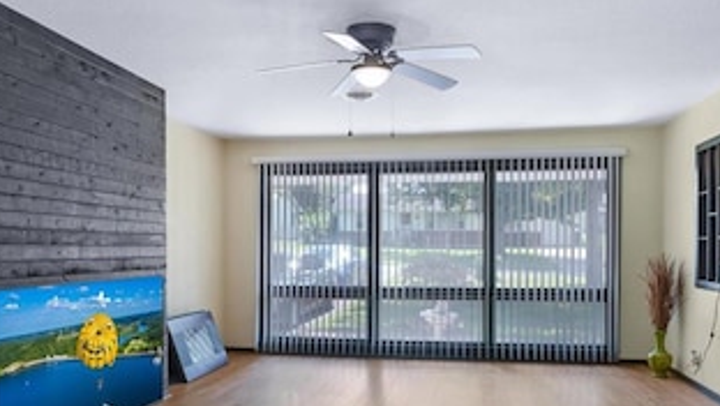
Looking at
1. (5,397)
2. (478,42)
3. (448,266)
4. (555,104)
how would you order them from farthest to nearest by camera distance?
(448,266) → (555,104) → (478,42) → (5,397)

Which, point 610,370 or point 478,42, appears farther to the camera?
point 610,370

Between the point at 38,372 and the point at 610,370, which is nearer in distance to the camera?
the point at 38,372

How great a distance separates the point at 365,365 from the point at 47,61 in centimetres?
400

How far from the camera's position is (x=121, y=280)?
388 centimetres

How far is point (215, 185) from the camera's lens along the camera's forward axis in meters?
6.91

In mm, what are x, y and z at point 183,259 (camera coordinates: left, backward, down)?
(1768, -6050, 593)

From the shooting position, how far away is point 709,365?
16.0ft

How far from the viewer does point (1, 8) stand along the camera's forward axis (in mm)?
3320

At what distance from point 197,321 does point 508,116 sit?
3.68 m

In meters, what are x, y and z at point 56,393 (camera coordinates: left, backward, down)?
(1.67, -3.26, 1.06)

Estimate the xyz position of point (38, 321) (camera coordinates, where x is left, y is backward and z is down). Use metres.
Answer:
(1.68, -3.14, 0.63)

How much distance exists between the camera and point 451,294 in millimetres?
6542

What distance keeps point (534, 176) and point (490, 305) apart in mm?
1462

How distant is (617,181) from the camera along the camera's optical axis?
6293 millimetres

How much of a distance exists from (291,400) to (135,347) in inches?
52.7

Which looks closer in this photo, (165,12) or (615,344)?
(165,12)

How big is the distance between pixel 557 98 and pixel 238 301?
414 centimetres

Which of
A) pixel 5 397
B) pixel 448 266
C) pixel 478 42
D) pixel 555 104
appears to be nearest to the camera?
pixel 5 397

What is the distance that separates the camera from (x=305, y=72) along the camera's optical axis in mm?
4393

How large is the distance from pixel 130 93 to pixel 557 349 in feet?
15.8

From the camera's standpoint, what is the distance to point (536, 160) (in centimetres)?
644

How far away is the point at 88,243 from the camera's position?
3982 mm
